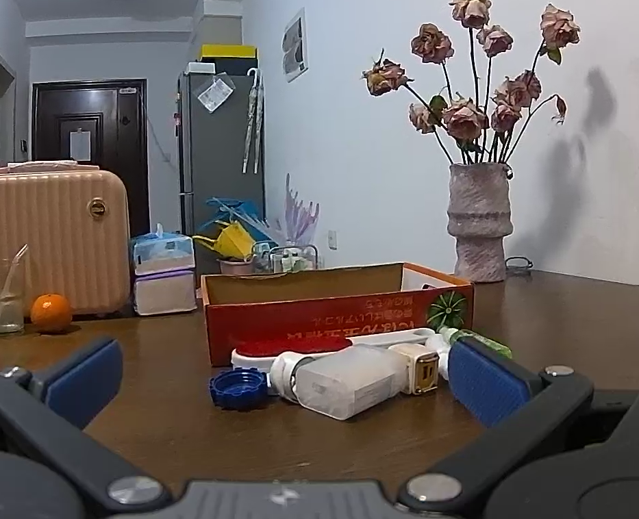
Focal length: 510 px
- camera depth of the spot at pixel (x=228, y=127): 332.4 cm.
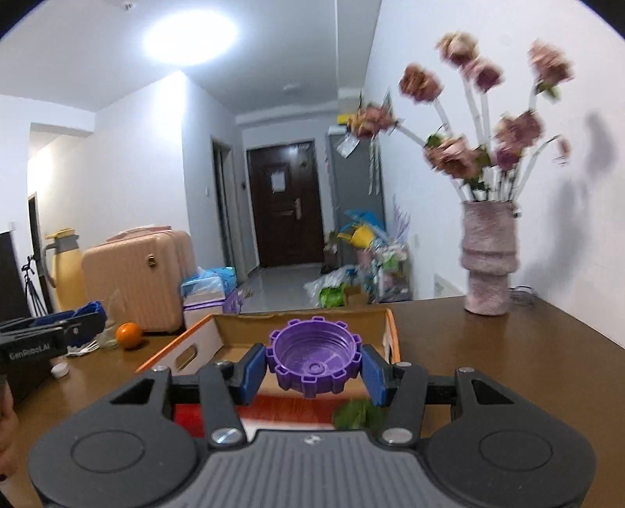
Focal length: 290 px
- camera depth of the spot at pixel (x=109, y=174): 255.2 cm.
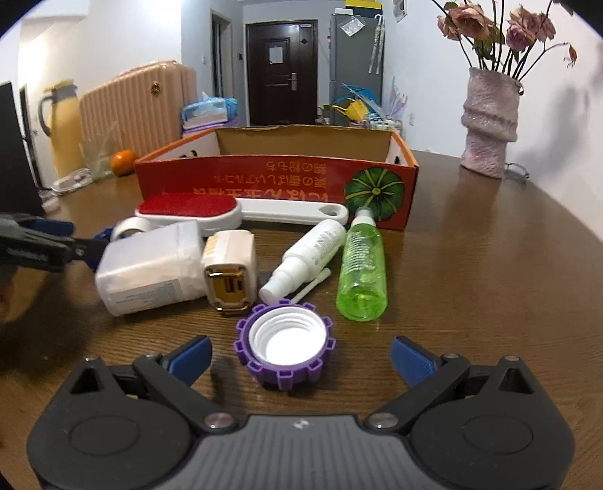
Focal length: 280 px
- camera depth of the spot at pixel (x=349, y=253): 19.7 cm.
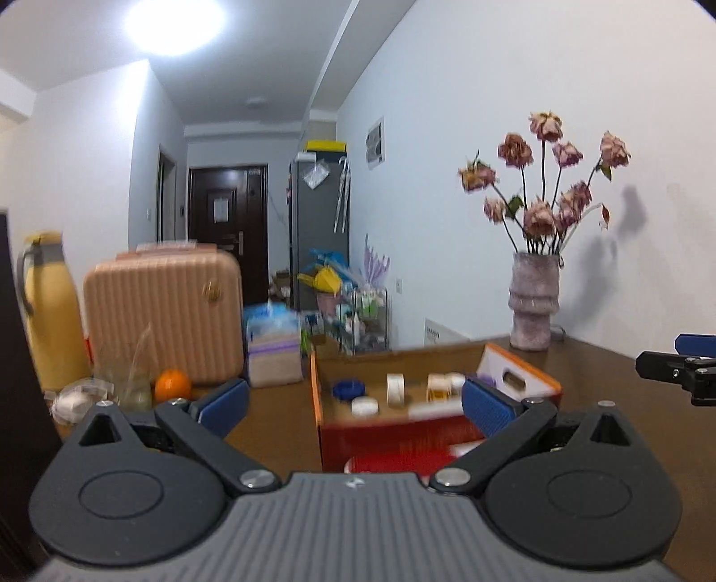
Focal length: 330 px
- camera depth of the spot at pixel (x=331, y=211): 311.9 cm.
